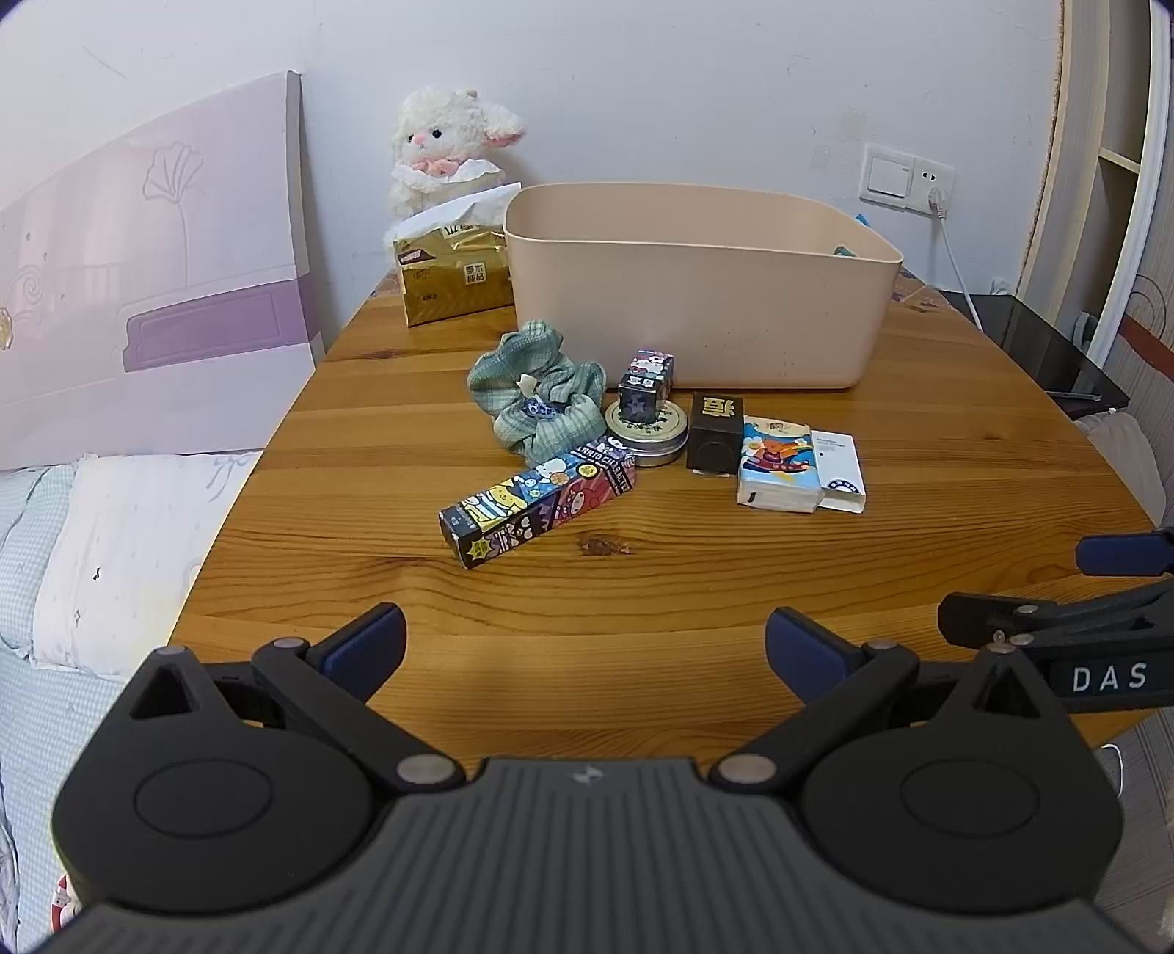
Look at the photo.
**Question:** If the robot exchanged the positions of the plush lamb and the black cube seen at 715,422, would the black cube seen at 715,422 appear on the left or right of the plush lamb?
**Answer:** left

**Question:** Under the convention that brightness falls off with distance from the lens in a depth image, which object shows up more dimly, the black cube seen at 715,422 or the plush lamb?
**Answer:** the plush lamb

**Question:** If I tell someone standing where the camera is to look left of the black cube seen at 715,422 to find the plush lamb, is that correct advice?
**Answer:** yes

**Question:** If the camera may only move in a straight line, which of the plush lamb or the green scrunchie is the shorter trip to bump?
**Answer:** the green scrunchie

